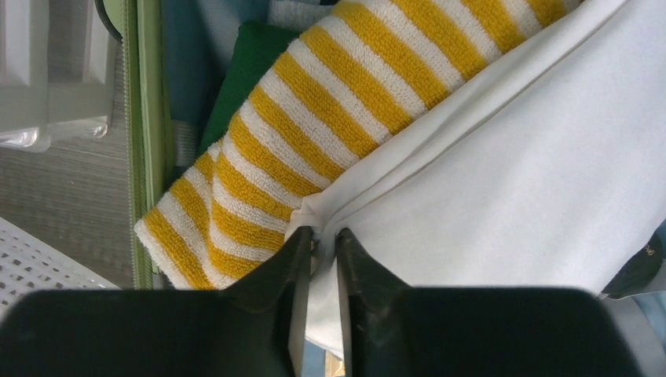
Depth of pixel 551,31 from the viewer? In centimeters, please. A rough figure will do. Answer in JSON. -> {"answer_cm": 12}
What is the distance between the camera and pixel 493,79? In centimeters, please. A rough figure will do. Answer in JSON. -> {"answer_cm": 12}
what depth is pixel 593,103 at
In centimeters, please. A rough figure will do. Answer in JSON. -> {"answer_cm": 13}
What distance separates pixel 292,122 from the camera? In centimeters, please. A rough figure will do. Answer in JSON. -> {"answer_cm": 13}
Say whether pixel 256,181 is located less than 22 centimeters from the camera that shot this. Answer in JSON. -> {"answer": true}
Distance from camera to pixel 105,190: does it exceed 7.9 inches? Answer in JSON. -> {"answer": true}
